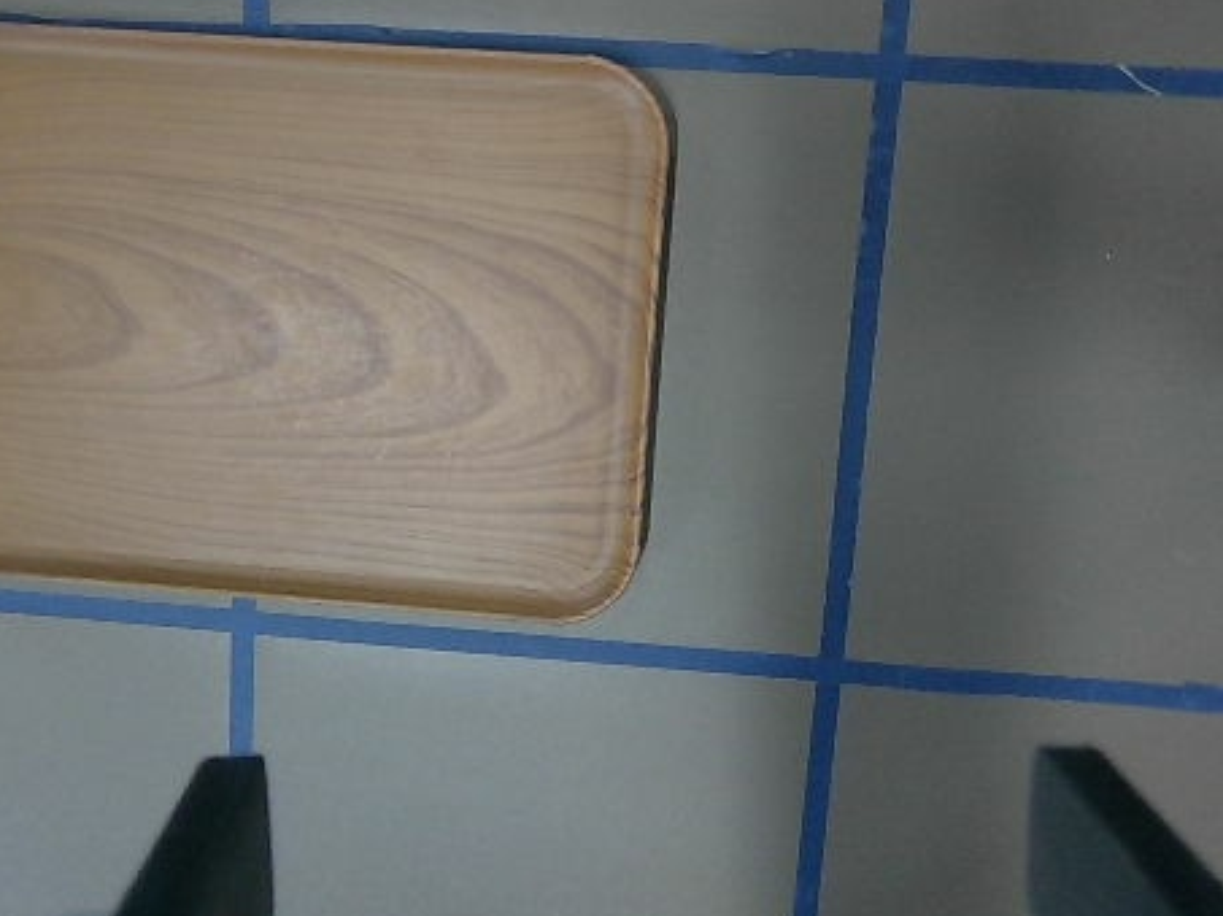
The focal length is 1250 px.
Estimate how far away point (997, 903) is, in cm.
52.2
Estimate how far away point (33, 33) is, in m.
0.49
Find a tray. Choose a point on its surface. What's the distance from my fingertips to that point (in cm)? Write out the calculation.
Where the fingertips would meet: pixel (641, 783), depth ≈ 16.0 cm
Tray: pixel (282, 317), depth ≈ 50.4 cm
Forward = object depth - fingertip depth = 50.4 - 16.0 = 34.4 cm
Right of the fingertips ≈ -11.8 cm
Down from the fingertips ≈ -6.4 cm
Total distance = √(forward² + right² + down²) = √(34.4² + (-11.8)² + (-6.4)²) = 36.9 cm
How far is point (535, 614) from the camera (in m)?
0.52
